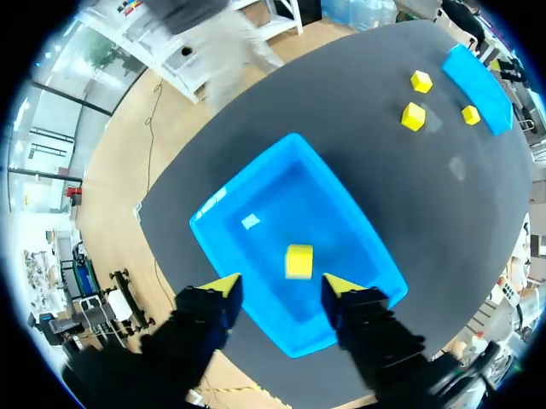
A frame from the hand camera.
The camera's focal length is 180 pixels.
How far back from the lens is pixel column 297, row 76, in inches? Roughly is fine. 10
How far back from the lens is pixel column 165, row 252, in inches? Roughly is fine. 12
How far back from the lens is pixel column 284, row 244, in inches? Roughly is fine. 10
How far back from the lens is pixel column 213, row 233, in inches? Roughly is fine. 9
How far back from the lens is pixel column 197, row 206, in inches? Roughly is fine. 11
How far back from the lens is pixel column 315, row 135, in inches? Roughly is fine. 10
